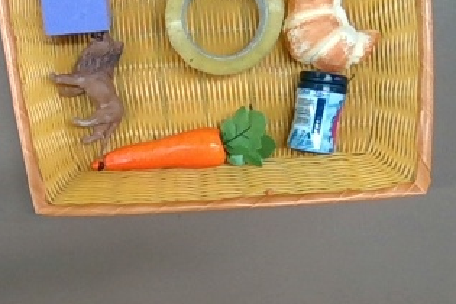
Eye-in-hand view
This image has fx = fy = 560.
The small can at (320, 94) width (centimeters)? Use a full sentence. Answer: The small can at (320, 94) measures 4.2 centimeters across.
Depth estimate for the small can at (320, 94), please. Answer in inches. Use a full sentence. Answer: In camera coordinates, the small can at (320, 94) has a depth of 21.4 inches.
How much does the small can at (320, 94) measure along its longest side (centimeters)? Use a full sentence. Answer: In the real world, the longest dimension of the small can at (320, 94) is about 7.7 centimeters.
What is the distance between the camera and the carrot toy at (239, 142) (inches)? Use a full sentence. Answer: The distance between the lens and the carrot toy at (239, 142) is 22.4 inches.
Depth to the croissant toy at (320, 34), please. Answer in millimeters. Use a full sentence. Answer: The range from the camera to the croissant toy at (320, 34) is 526 millimeters.
